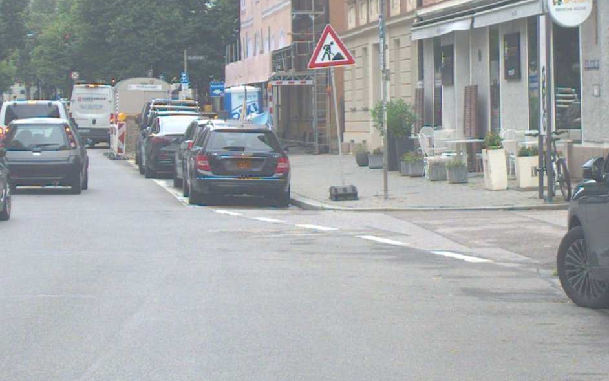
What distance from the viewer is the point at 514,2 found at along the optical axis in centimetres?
4620

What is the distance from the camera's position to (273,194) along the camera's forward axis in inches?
1499

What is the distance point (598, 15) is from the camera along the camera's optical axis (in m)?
37.4

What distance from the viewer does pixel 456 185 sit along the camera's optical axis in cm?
4120

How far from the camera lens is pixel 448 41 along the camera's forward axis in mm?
54640

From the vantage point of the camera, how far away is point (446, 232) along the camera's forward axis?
2874 cm

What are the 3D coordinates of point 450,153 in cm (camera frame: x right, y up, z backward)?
(340, 85, -5178)

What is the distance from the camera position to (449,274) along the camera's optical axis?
72.6 feet

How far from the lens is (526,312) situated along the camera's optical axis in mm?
17991

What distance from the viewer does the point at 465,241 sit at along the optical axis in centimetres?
2711
